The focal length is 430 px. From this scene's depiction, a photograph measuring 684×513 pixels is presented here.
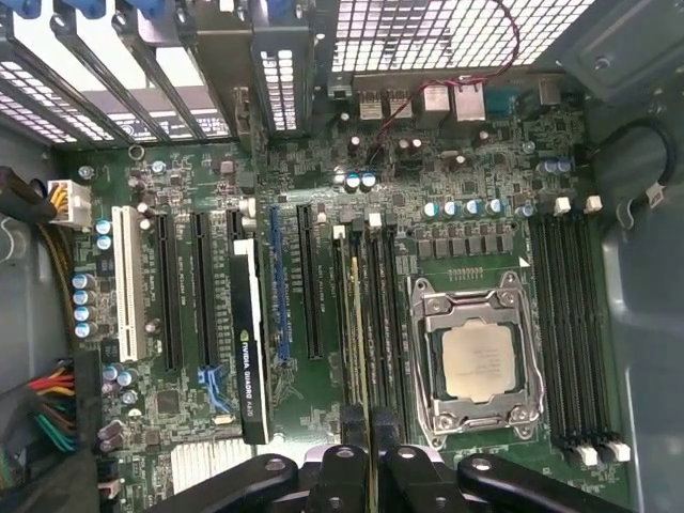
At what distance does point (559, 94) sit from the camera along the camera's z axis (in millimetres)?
246

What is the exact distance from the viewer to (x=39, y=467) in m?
0.19

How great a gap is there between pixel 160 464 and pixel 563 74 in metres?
0.32

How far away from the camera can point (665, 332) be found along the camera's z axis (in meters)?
0.23

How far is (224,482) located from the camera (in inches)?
3.85

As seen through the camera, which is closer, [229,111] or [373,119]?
[229,111]

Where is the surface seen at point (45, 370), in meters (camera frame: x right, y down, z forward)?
(-0.153, 0.056, 0.217)

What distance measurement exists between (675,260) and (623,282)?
4.1 cm

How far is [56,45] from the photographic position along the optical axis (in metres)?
0.15

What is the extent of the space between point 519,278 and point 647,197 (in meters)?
0.08

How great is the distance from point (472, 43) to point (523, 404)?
7.98 inches

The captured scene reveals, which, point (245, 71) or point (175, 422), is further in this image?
point (175, 422)

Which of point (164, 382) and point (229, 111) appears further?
point (164, 382)

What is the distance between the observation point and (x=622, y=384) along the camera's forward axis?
0.849 ft

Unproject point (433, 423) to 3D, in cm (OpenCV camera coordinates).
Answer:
(5.5, 9.5, 24.9)

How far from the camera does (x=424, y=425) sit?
251 mm

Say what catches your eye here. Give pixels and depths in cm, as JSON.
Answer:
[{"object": "black expansion card", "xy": [248, 342], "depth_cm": 18.0}, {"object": "CPU socket", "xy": [478, 364], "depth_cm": 25.0}]

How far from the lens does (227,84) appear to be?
184mm
